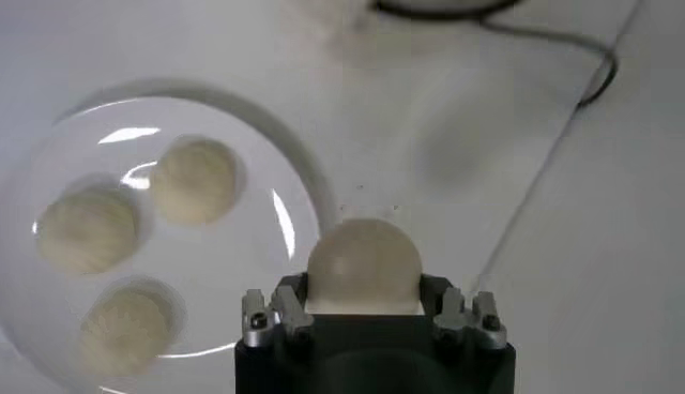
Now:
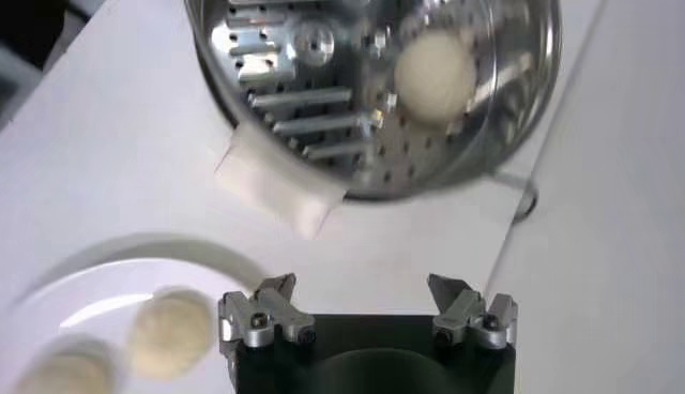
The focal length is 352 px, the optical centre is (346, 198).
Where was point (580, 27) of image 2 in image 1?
out of view
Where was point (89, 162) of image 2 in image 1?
out of view
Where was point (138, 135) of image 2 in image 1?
out of view
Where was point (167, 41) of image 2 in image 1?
out of view
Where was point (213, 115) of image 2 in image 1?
out of view
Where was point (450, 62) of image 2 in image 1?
out of view
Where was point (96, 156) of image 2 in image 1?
out of view
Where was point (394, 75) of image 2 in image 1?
out of view
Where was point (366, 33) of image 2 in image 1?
out of view
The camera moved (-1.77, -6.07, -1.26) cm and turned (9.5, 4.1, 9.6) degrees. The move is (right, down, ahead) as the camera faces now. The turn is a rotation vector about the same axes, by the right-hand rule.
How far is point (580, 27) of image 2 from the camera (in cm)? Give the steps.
Match in image 1: out of view, so can't triangulate
Estimated depth ≈ 59.7 cm
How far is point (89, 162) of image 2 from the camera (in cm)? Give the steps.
Match in image 1: out of view, so can't triangulate
Estimated depth ≈ 38.0 cm
